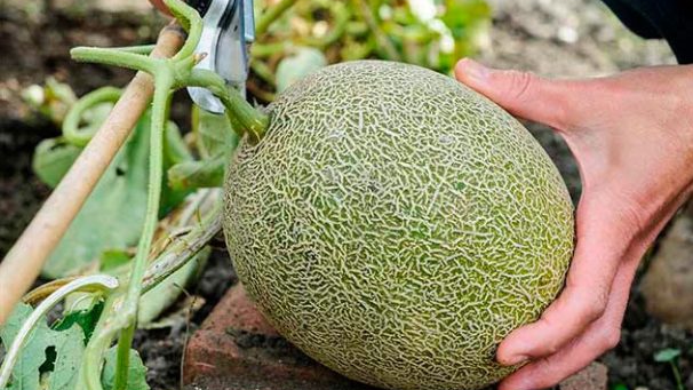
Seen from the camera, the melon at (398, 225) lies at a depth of 77.9 cm.
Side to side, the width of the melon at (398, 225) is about 15.1 cm.
